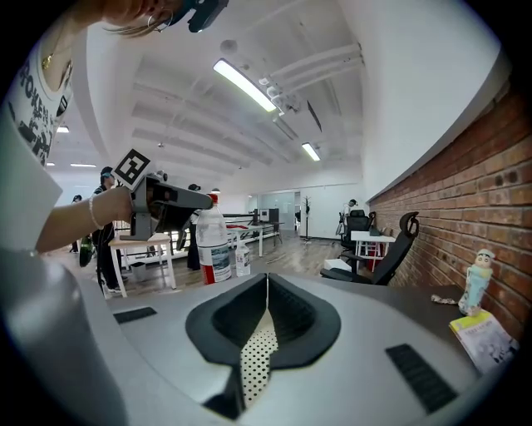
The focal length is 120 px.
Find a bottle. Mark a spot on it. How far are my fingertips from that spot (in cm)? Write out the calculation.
Where the fingertips would meet: pixel (259, 270), depth: about 10.7 cm
Bottle: pixel (211, 231), depth: about 22.3 cm
Ahead = object depth - fingertip depth = 22.3 - 10.7 = 11.6 cm
Right of the fingertips: about -9.7 cm
Down from the fingertips: about -1.5 cm
Total distance = sqrt(ahead^2 + right^2 + down^2) = sqrt(11.6^2 + (-9.7)^2 + (-1.5)^2) = 15.2 cm
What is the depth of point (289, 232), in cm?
532.3
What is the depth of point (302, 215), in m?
5.09
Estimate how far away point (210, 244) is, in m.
0.21
